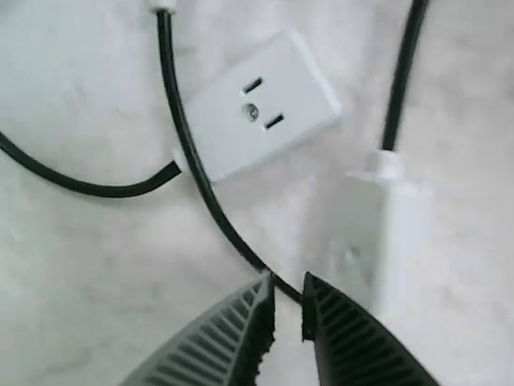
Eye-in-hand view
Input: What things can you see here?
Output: There are white electrical boxes, black cables, a pale surface and dark ridged gripper fingers.
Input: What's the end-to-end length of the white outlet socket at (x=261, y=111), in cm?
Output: 4.1 cm.
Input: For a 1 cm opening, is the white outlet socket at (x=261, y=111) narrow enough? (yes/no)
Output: No.
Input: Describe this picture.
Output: A close view from above shows white electrical boxes on black cables lying on a pale surface, with a dark gripper at the bottom edge.
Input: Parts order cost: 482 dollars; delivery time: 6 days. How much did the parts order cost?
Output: 482 dollars
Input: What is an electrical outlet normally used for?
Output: It is used to supply power to devices that are plugged into it.
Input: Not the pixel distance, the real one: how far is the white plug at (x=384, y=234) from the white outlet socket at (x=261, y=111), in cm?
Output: 5.3 cm.
